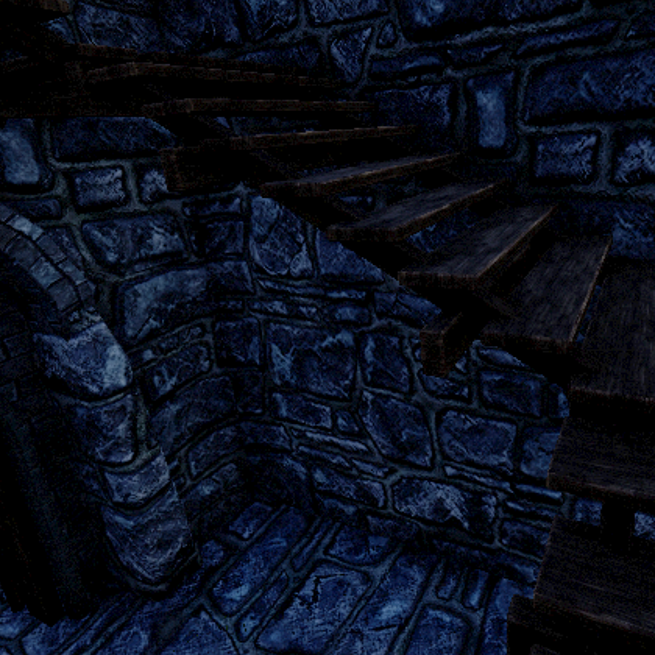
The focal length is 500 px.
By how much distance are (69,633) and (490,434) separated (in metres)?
4.35

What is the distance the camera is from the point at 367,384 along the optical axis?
493 cm

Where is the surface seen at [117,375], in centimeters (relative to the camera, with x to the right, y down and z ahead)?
(-175, 39, 459)

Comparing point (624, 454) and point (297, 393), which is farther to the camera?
point (297, 393)

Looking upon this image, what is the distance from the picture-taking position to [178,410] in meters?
5.49

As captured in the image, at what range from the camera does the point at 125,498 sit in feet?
16.2

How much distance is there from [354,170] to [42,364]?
11.9ft

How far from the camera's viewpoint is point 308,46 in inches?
156

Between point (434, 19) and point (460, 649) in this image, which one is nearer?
point (434, 19)

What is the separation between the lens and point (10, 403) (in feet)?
15.1

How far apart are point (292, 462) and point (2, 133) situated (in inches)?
163

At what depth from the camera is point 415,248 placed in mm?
2169

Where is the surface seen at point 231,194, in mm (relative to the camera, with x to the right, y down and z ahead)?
(-910, -1333, 5018)

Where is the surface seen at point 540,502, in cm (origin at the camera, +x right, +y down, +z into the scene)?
(190, 154, 431)

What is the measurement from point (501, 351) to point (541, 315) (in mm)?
2109

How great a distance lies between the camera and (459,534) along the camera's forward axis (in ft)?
16.3

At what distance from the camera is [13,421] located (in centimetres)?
458

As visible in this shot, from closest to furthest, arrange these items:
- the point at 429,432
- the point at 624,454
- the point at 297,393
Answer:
the point at 624,454 < the point at 429,432 < the point at 297,393

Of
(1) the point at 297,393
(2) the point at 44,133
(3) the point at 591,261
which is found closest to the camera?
(3) the point at 591,261

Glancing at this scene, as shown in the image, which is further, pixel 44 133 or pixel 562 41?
pixel 44 133

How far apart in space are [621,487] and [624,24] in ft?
9.22

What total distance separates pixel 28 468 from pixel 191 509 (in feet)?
5.57

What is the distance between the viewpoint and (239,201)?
16.4 ft
